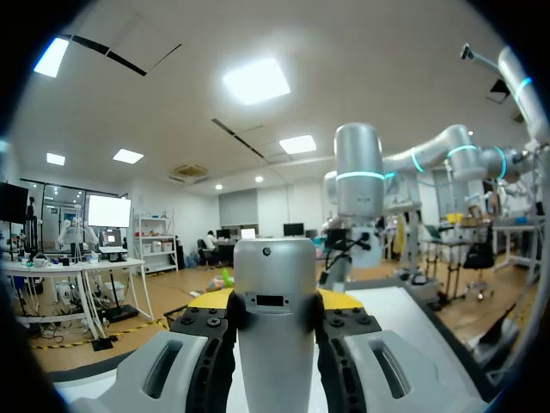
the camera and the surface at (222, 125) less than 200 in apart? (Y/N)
Y
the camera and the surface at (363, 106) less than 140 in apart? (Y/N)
Y
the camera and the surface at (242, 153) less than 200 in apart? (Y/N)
Y
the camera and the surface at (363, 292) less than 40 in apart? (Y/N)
Y
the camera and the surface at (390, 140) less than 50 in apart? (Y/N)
N
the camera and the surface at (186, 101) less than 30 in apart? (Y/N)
N
